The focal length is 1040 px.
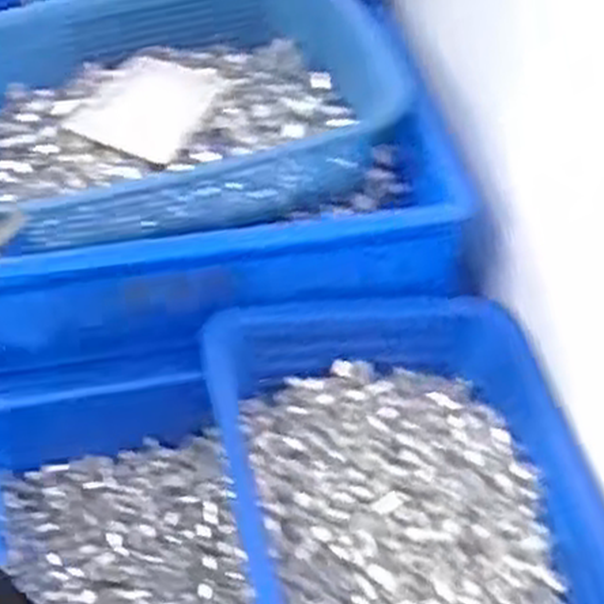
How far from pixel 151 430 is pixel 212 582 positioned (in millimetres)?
125

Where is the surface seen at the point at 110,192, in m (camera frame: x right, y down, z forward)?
(-0.131, -0.075, 0.708)

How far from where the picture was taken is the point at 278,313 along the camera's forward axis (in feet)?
2.42

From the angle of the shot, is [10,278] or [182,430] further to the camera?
[182,430]

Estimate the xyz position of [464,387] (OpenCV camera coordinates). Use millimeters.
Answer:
(119, 63, 765)

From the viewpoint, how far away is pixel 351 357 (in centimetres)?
76.0

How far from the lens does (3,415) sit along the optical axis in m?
0.75

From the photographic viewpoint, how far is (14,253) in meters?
0.68

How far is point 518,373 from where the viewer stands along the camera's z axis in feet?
2.50

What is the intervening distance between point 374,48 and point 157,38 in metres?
0.19

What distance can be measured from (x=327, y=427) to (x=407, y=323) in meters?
0.10

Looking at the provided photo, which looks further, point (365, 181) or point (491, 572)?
point (365, 181)

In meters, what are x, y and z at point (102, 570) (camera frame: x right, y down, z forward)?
(-0.144, 0.195, 0.737)

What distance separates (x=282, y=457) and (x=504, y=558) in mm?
162

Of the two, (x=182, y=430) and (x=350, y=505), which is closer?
(x=350, y=505)

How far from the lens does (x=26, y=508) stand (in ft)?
2.52

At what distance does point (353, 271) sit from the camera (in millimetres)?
728

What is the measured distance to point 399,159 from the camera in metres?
0.81

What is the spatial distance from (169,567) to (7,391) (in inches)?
6.86

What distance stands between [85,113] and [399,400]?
0.34m

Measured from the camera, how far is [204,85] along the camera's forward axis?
86.1 centimetres
